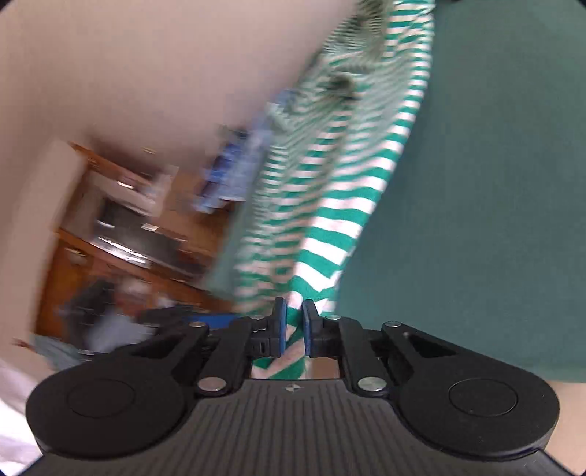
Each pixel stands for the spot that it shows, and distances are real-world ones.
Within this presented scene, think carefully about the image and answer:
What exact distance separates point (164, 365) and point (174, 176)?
1.47 m

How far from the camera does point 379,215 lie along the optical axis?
0.21m

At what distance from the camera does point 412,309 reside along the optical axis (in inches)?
6.11

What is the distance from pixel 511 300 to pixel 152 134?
175.7 centimetres

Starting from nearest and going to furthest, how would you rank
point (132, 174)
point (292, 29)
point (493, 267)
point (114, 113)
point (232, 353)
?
point (232, 353)
point (493, 267)
point (292, 29)
point (114, 113)
point (132, 174)

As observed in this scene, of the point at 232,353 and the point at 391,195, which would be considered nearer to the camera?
the point at 232,353

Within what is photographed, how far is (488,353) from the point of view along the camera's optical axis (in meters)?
0.10

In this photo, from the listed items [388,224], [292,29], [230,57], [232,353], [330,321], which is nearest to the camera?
[232,353]

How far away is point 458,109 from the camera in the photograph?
177 mm

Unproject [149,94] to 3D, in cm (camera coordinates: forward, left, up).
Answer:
(105.7, 72.7, 70.7)

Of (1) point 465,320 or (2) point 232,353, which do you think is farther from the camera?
(1) point 465,320

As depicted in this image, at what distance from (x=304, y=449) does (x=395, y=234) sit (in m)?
0.17

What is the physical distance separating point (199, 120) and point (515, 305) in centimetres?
139.9

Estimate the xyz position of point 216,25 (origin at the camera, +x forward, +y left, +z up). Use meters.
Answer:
(0.668, 0.270, 0.711)

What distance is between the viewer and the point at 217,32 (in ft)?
2.28

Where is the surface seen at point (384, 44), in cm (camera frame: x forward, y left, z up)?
(26.8, -11.1, 24.7)

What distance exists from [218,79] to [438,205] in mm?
1057

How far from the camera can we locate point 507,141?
0.13 m

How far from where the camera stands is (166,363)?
6.2 centimetres

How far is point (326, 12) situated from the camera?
0.56 meters

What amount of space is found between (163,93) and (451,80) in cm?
127.1

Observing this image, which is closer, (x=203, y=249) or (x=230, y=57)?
(x=230, y=57)

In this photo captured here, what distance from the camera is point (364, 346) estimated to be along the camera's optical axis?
73mm
